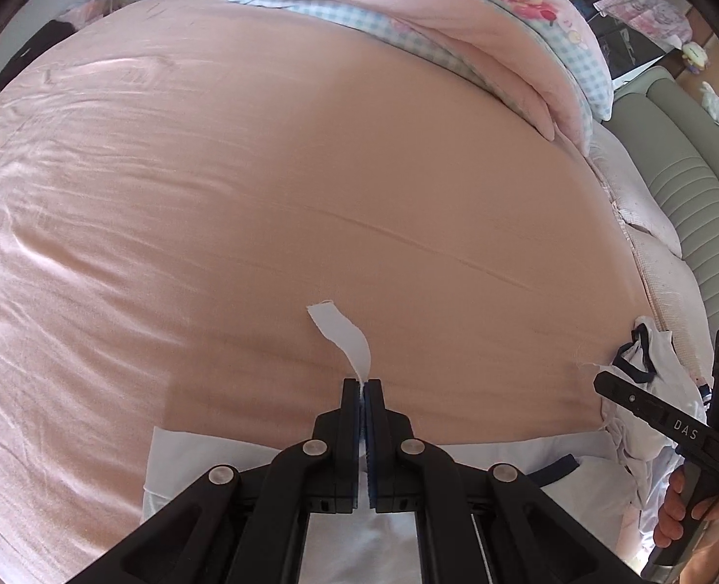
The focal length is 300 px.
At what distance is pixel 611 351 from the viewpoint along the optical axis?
0.884 ft

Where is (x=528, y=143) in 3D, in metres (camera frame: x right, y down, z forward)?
(0.306, -0.275, 0.437)

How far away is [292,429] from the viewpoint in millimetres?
143

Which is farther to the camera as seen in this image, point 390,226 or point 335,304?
point 390,226

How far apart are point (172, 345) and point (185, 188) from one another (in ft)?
0.387

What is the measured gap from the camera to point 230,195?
194 millimetres

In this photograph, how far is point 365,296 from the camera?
0.192 metres

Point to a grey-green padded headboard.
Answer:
(694,180)

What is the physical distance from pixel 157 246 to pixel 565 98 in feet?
2.311

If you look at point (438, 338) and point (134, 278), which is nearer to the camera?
point (134, 278)

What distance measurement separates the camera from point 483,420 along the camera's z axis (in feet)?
0.588

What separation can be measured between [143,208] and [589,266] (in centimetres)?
49.6

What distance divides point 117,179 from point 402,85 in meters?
0.389

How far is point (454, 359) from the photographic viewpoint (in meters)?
0.193

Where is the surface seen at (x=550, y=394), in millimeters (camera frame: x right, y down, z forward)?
(163, 85, 208)

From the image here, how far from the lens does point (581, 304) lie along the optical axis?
0.277 meters

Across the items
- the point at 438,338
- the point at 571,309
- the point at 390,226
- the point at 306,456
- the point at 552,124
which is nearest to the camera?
the point at 306,456

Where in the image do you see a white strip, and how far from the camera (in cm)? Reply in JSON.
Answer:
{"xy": [342, 334], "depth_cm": 16.6}

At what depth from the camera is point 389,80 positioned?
364mm

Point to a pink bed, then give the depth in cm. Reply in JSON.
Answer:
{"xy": [313, 170], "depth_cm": 22.9}
